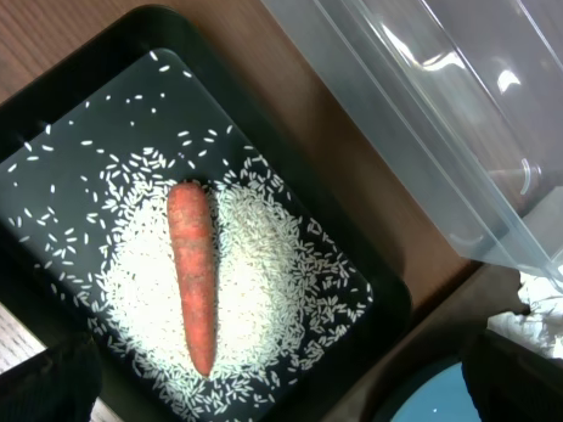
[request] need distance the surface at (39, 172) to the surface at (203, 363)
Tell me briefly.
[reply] 16.6 cm
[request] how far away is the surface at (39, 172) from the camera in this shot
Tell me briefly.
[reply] About 25.5 cm from the camera.
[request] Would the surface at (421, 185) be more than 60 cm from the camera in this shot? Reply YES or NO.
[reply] NO
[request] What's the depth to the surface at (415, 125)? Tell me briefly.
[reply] About 23.9 cm from the camera.
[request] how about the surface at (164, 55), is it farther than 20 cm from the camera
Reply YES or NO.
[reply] YES
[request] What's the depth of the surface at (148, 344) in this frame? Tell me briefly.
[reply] The depth is 26.9 cm.
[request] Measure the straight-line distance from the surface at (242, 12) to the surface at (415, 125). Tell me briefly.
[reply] Close to 15.3 cm.
